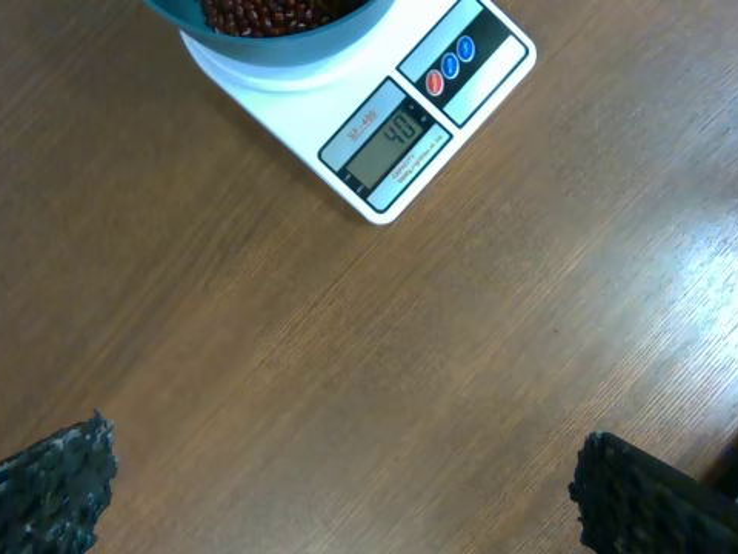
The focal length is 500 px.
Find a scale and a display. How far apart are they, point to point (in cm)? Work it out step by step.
Scale: at (377, 110), depth ≈ 31.0 cm
Display: at (398, 136), depth ≈ 31.1 cm
Gap across the image ≈ 2.1 cm
Depth gap = 31.1 - 31.0 = 0.1 cm
Total distance = √(gap across the image² + depth gap²) = √(2.1² + 0.1²) = 2.1 cm
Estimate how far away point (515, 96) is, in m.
0.327
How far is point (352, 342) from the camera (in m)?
0.322
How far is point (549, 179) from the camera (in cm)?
32.3
